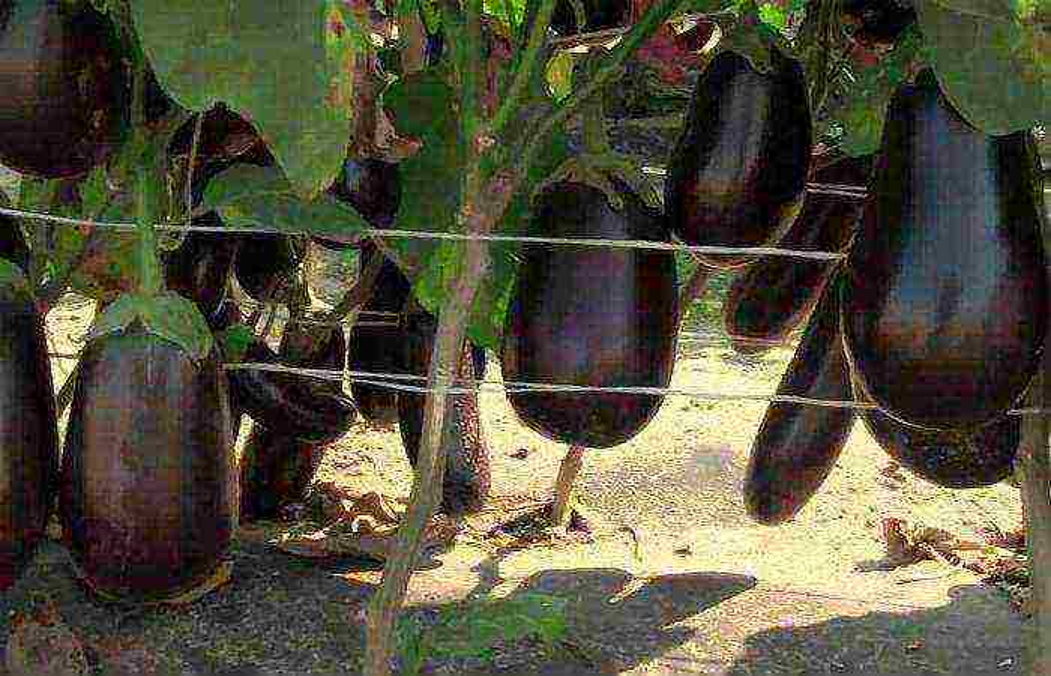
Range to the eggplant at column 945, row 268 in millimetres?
988 millimeters.
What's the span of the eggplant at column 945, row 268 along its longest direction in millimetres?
179 millimeters.
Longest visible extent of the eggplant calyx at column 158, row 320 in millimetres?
62 millimeters.
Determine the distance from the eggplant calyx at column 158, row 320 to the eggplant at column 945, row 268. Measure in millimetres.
420 millimeters.
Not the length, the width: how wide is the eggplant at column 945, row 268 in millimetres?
99 millimeters.
